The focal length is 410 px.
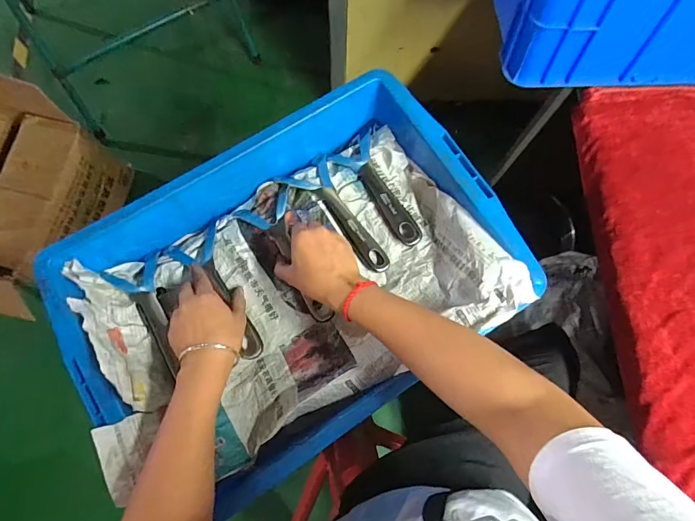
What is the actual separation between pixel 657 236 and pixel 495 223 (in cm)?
24.7

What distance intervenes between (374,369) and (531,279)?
0.207m

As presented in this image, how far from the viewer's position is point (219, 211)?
1.884ft

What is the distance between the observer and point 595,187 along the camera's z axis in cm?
60.3

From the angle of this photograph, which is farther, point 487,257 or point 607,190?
point 607,190

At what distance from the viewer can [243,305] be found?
0.503 metres

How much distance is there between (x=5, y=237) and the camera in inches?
37.53

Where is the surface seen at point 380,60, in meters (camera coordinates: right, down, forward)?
(0.083, -0.502, 1.032)

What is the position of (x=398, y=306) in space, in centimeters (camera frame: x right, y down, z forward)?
(5.0, 4.6, 40.1)

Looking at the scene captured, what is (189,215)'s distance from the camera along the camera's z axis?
0.551 m

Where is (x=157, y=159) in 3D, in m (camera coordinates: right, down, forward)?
(-0.576, -0.308, 1.254)

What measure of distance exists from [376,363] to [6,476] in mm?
1210

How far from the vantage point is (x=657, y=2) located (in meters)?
0.510

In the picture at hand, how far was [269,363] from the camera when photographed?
51.4cm

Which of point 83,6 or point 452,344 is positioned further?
point 83,6

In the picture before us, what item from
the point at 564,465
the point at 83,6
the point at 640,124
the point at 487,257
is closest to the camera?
the point at 564,465

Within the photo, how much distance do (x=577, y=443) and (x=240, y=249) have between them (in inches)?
16.63

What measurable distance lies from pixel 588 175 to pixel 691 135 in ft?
0.491

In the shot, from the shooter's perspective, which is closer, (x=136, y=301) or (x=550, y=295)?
(x=136, y=301)

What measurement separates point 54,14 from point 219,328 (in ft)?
5.403

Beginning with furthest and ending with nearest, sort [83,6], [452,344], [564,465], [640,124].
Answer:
[83,6], [640,124], [452,344], [564,465]

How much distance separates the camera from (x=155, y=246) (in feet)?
1.852

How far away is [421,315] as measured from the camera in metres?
0.388
